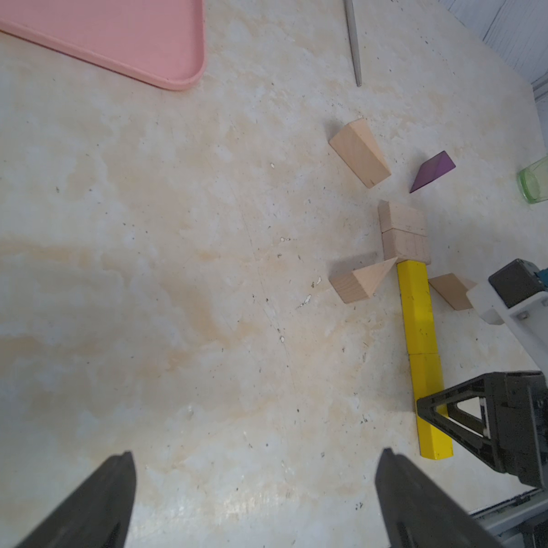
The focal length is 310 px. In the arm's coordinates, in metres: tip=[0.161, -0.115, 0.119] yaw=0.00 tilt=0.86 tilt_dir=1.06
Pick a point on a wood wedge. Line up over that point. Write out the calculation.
Wood wedge: pixel (359, 284)
Spot straight below the gripper: (155, 412)
Error right in the picture ≈ 0.153 m
Error up in the picture ≈ 0.086 m
Picture right, in the arm's axes = (cos(yaw), sin(yaw)) = (cos(0.00), sin(0.00)) = (1.000, 0.000)
Picture up, in the arm's axes = (-sin(yaw), cos(yaw)) = (0.000, 1.000)
Move = error right * picture right + error up * picture up = 0.153 * (1.000, 0.000) + 0.086 * (0.000, 1.000) = (0.153, 0.086) m
Goal = tip + move = (0.161, -0.115) + (0.153, 0.086) = (0.314, -0.029) m
Distance to move = sqrt(0.153^2 + 0.086^2) = 0.176 m
Lined up before moving (within 0.02 m)? 0.176 >= 0.02, so no
